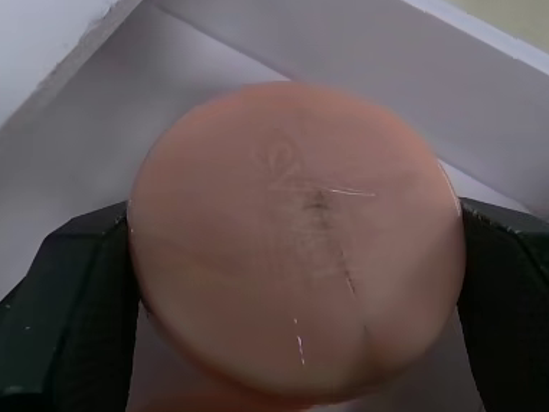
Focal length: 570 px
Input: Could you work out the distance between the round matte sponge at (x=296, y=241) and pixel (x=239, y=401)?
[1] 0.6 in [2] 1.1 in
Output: [2] 1.1 in
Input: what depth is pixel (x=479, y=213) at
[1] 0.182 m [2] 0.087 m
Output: [2] 0.087 m
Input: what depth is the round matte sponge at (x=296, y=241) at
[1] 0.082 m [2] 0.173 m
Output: [1] 0.082 m
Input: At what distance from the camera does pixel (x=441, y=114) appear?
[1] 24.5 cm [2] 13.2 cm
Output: [2] 13.2 cm
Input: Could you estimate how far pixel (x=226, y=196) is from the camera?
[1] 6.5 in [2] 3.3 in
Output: [2] 3.3 in
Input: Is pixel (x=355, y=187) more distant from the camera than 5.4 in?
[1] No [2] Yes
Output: [1] No
